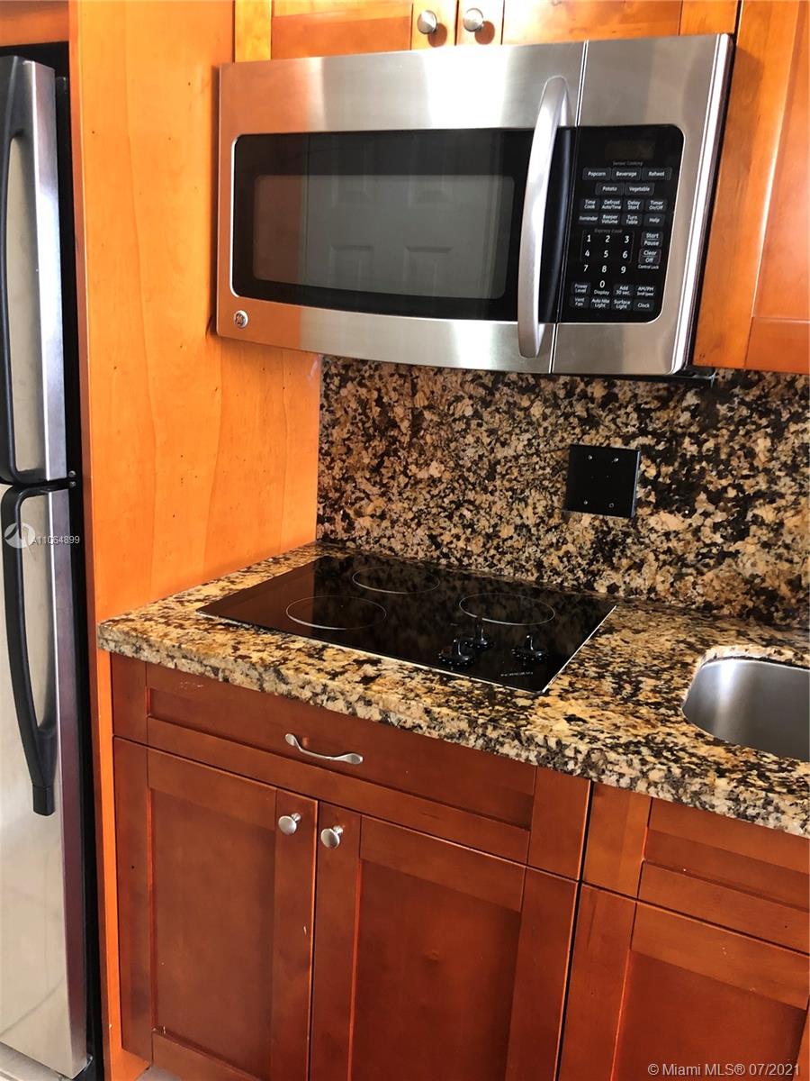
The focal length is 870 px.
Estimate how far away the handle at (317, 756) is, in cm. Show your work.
Opposite edges: (284, 739), (362, 763)
Actual size ≈ 11.6 cm
Apparent size = sqrt((362 - 284)^2 + (763 - 739)^2) = 82 px
Depth = focal length * actual size / apparent size = 870 * 11.6 / 82 = 123.1 cm
